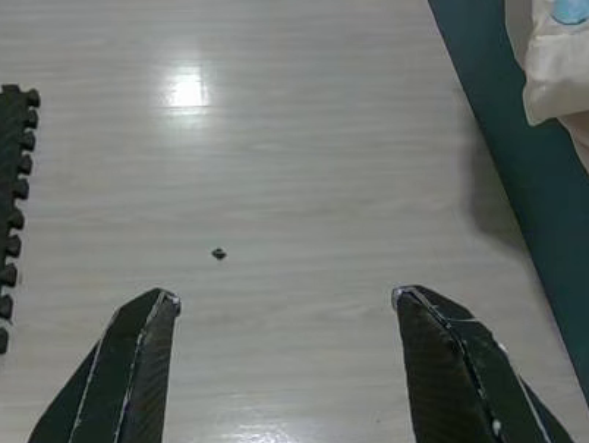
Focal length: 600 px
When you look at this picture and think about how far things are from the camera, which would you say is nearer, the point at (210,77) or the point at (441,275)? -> point at (441,275)
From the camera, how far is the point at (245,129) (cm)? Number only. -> 108
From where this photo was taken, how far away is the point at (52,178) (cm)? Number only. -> 98
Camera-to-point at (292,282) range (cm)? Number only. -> 90
